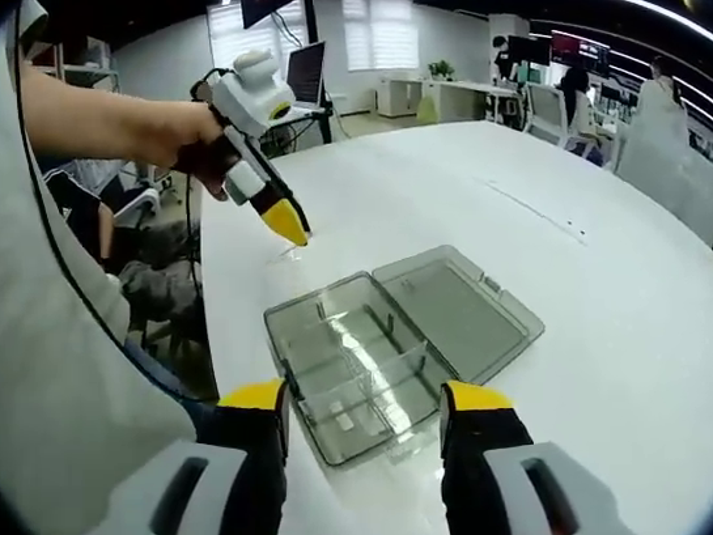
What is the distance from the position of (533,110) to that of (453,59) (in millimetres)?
3433

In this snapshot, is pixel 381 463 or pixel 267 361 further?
pixel 267 361

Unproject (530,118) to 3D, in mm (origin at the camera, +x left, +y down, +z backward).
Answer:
(-1469, -1243, -1724)

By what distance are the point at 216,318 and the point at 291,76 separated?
3.234ft

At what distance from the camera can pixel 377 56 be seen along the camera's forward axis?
3577 millimetres

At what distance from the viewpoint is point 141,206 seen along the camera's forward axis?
0.889 meters

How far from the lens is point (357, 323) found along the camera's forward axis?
0.970 feet

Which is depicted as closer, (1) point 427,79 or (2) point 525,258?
(2) point 525,258

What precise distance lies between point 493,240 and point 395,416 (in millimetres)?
300

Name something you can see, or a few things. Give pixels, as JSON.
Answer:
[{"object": "clear grey box", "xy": [347, 361]}, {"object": "broad white worktop", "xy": [595, 283]}]

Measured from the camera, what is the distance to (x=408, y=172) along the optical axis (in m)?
0.590

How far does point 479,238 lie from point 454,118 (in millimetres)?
3782

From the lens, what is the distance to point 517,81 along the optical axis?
2.710 m

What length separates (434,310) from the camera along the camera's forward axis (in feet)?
0.899

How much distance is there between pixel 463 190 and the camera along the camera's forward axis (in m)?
0.512

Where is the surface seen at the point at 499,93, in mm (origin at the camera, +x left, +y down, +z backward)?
(-1848, -2231, -2680)

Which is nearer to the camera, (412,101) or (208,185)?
(208,185)

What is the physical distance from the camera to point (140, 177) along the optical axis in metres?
2.164
